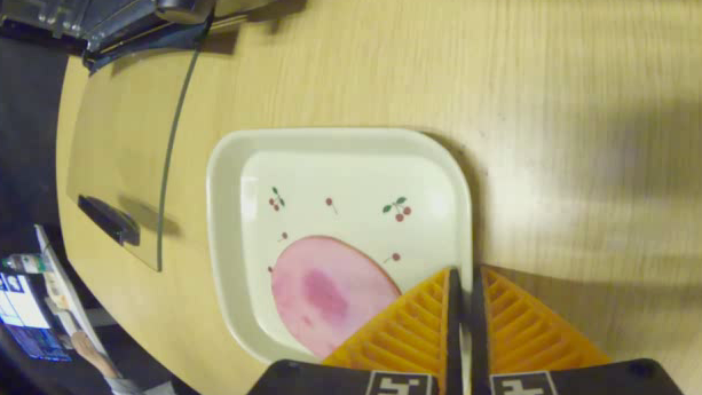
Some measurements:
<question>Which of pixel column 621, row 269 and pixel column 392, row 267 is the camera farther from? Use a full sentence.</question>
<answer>Between pixel column 621, row 269 and pixel column 392, row 267, the more distant from the lens is pixel column 392, row 267.</answer>
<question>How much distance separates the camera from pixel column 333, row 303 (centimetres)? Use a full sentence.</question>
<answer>From the viewpoint of this photo, pixel column 333, row 303 is 18.3 cm away.</answer>
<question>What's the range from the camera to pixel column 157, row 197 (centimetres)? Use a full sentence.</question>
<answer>Seen from the camera, pixel column 157, row 197 lies at a depth of 28.5 cm.</answer>
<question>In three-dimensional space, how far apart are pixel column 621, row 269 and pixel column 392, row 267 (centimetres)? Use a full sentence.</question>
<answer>The distance of pixel column 621, row 269 from pixel column 392, row 267 is about 9.8 cm.</answer>
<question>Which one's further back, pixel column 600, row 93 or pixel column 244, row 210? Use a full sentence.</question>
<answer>Between pixel column 600, row 93 and pixel column 244, row 210, the more distant from the lens is pixel column 244, row 210.</answer>
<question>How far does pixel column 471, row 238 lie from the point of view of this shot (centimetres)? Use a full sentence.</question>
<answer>The camera sees pixel column 471, row 238 at a depth of 13.3 cm.</answer>
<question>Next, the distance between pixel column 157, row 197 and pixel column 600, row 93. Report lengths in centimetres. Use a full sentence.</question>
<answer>Pixel column 600, row 93 lies at a distance from pixel column 157, row 197 of about 32.0 cm.</answer>
